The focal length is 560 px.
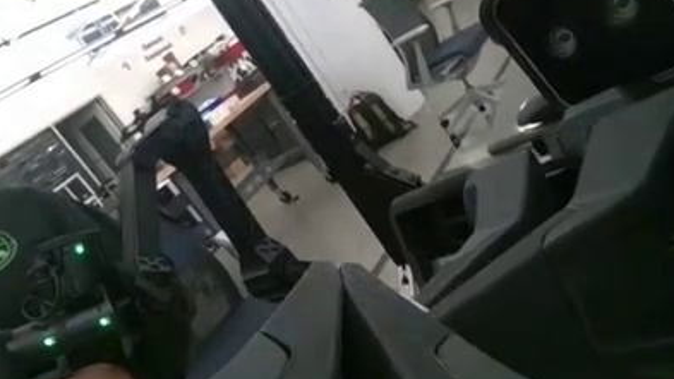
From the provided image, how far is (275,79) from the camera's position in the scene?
62.0 cm

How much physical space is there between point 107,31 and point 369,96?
2.220m

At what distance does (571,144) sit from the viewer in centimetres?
16.3

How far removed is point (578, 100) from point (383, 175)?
469 mm

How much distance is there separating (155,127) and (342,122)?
294 mm

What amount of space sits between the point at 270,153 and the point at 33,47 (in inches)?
87.94

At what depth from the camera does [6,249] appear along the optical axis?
0.790m

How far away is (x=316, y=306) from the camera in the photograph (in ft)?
0.277

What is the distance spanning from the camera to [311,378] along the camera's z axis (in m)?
0.063

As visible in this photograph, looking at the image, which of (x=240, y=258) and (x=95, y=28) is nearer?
(x=240, y=258)

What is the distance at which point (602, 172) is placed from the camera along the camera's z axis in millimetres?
126

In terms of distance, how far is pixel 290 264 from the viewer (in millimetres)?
876

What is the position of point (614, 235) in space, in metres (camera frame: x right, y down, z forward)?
(0.056, 0.009, 0.119)

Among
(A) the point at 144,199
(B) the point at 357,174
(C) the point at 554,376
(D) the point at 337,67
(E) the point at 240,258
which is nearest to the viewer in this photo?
(C) the point at 554,376

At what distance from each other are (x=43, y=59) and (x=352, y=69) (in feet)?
8.172

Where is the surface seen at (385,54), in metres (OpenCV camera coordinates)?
(0.405, -1.171, 4.887)

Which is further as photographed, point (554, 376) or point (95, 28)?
point (95, 28)

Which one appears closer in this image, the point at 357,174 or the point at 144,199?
the point at 357,174

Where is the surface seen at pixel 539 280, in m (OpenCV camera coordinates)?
(0.040, 0.018, 0.116)

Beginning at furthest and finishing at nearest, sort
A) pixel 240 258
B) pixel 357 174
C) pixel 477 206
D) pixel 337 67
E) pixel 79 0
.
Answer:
pixel 337 67 > pixel 79 0 > pixel 240 258 > pixel 357 174 > pixel 477 206

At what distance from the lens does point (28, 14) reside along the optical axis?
3813mm

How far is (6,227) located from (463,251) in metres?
0.862

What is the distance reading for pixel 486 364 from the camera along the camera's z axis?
6.9 cm
